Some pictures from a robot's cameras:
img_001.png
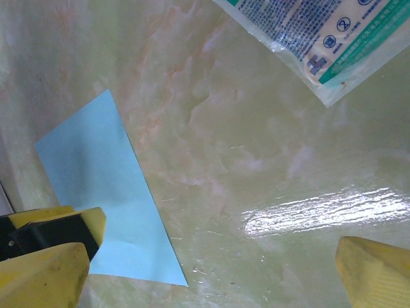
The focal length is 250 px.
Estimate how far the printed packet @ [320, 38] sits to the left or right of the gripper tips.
50 millimetres to the right
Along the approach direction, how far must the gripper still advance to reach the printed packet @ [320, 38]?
56 millimetres
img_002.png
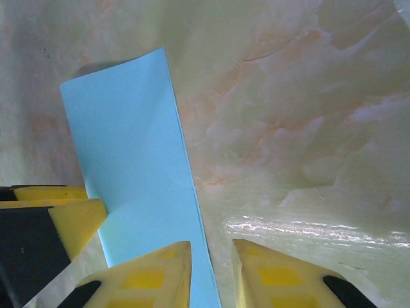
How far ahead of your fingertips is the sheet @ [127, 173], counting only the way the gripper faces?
81 millimetres
